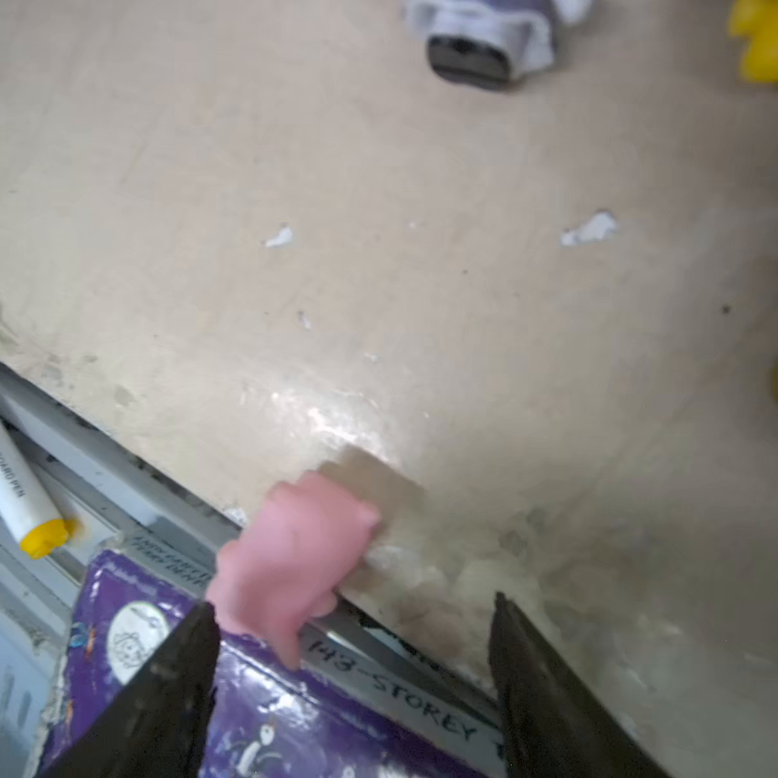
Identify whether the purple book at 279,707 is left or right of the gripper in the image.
Left for the purple book at 279,707.

